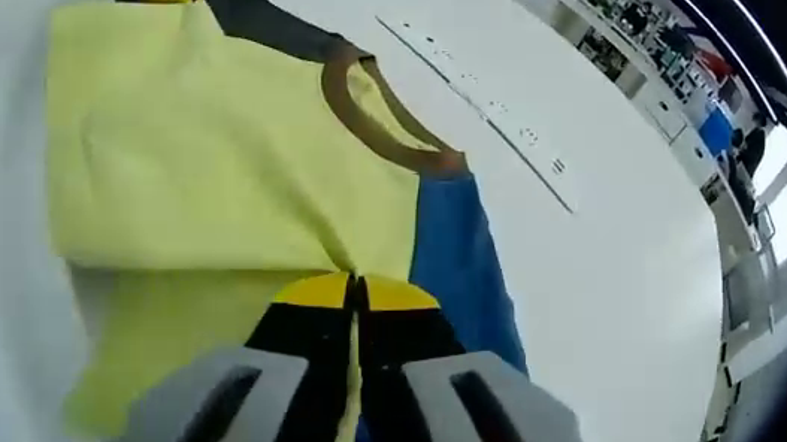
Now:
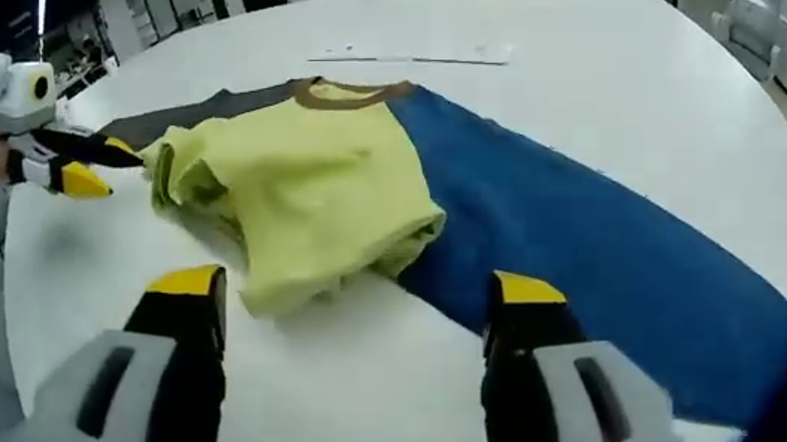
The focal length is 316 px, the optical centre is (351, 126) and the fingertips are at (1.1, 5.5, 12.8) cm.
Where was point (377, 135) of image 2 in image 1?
[377, 219]
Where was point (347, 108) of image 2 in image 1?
[370, 143]
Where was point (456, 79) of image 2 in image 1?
[509, 184]
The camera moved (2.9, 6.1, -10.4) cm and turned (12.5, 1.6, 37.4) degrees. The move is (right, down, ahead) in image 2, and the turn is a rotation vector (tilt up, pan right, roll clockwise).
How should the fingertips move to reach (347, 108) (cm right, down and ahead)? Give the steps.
Same point in image 1: (370, 143)
Lens distortion: small
With the camera's turn undone = (370, 143) rotated by (-12.5, -1.6, -37.4) degrees = (391, 196)
Shift in y = 196 − 108 = 88 px
Pixels from centre = 196 − 126 = 70 px
Depth = (focal length × move down − pixels from centre × move ahead) / shift = (316 × 6.1 − 70 × (-10.4)) / 88 = (1927.6 − (-728)) / 88 = 2655.6 / 88 = 30.2 cm
Right of the camera = (x − centre x) × depth / focal length = (347 − 351) × 30.2 / 316 = -0.4 cm
Down from the camera = (y − centre y) × depth / focal length = (108 − 126) × 30.2 / 316 = -1.7 cm
Offset = (right, down, depth) − fingertips = (-0.4, -1.7, 30.2) − (1.1, 5.5, 12.8) = (-1.5, -7.2, 17.4) cm
Would closing now pinch that exact spot? no
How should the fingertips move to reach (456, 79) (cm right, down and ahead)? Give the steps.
Same point in image 1: (509, 184)
Lens distortion: too large to triangulate
Estimated depth ≈ 32.0 cm
Right of the camera ≈ 11.2 cm
Down from the camera ≈ -5.0 cm
Offset = (right, down, depth) − fingertips = (11.2, -5.0, 32.0) − (1.1, 5.5, 12.8) = (10.1, -10.5, 19.2) cm
Would closing now pinch that exact spot? no
